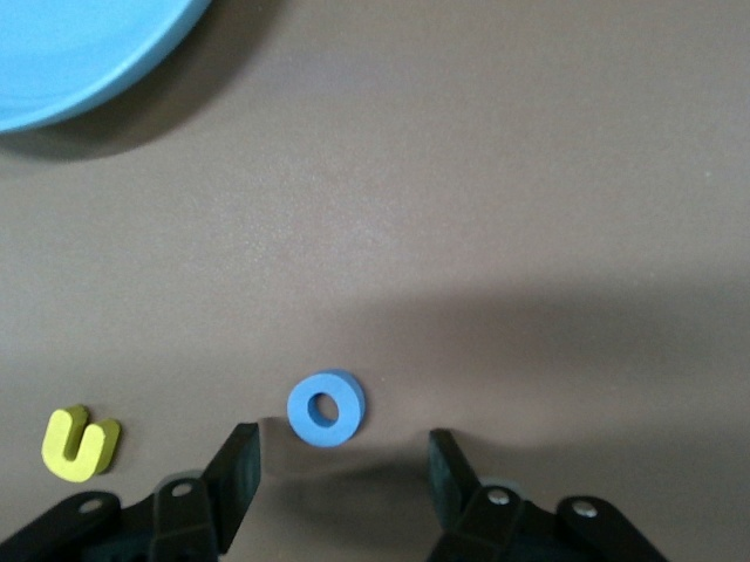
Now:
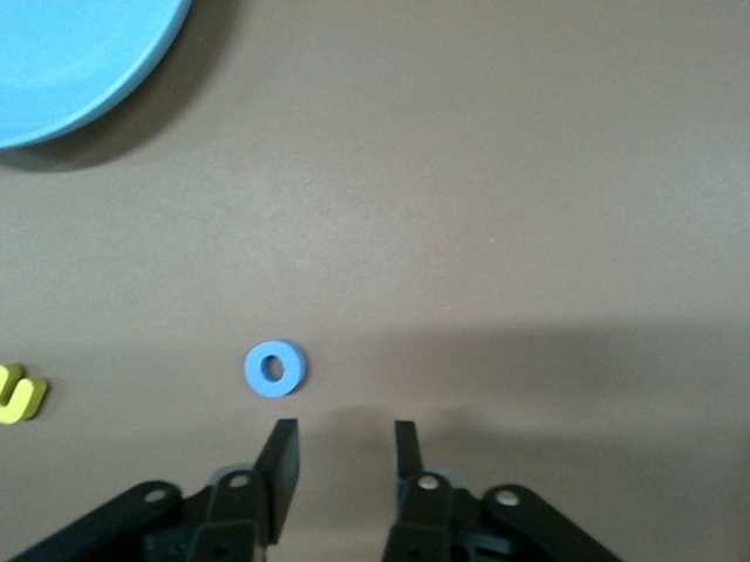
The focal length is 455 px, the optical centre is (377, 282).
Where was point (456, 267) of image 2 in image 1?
[657, 218]
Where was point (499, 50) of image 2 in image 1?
out of view
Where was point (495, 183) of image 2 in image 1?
[703, 93]
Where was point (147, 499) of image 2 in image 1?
on the gripper
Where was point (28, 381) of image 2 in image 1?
[97, 426]
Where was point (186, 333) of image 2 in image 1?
[290, 345]
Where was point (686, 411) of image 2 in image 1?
out of view
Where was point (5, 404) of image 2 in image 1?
[72, 458]
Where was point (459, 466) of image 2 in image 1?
[691, 492]
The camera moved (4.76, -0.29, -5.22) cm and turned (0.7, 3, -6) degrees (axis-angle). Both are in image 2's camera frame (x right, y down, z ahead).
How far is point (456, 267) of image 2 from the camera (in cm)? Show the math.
Match in image 1: (657, 218)
Lens distortion: small
Without the rotation = (657, 218) rotated by (-0.7, -3, 6) degrees = (630, 253)
Parallax in x = 630 - 456 = 174 px
Pixels from centre = 630 - 377 = 253 px
Depth = (focal length × move right - pixels from centre × move ahead) / parallax = (455 × 4.76 - 253 × (-5.22)) / 174 = (2165.8 - (-1320.66)) / 174 = 3486.46 / 174 = 20.0 cm
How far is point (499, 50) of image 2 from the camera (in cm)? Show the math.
Match in image 1: out of view, so can't triangulate
Depth by eye ≈ 19.6 cm
